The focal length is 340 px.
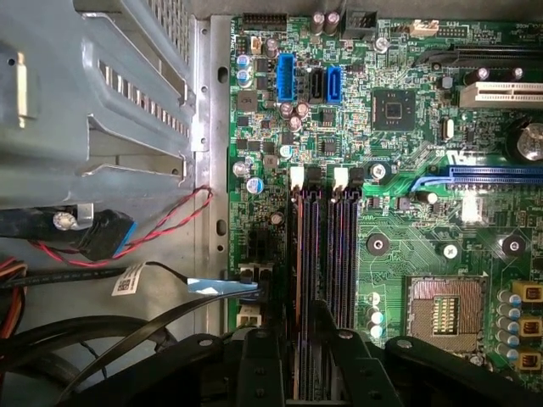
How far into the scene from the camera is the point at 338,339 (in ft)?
0.374

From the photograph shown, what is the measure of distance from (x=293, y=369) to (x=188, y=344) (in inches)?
3.20

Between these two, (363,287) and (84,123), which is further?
(363,287)

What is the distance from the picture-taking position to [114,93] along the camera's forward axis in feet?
0.282

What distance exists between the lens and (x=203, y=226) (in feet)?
0.615

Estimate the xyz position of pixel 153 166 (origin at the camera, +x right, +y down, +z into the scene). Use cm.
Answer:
(-6.6, -2.3, 18.6)

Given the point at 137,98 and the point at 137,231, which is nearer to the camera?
the point at 137,98

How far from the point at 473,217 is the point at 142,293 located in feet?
0.612

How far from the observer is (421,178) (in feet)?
0.539

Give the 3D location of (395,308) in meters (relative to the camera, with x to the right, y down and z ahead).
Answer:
(0.067, 0.055, 0.180)

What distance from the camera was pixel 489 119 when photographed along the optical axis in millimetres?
177

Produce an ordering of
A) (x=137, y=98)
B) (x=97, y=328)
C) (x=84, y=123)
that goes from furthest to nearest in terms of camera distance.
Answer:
(x=97, y=328), (x=137, y=98), (x=84, y=123)

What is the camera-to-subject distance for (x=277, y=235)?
175 millimetres

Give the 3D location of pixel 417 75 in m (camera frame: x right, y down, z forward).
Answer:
(0.076, -0.069, 0.175)

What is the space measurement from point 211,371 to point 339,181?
9.8cm

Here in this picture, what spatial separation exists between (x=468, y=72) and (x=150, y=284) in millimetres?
207

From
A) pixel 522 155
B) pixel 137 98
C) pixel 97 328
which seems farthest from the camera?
pixel 522 155

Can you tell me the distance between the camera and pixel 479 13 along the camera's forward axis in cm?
17.1

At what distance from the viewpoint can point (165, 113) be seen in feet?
0.424

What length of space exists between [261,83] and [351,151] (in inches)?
2.30

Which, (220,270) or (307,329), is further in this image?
(220,270)

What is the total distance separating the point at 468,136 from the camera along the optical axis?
0.577 feet

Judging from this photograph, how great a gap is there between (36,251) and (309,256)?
0.500 ft
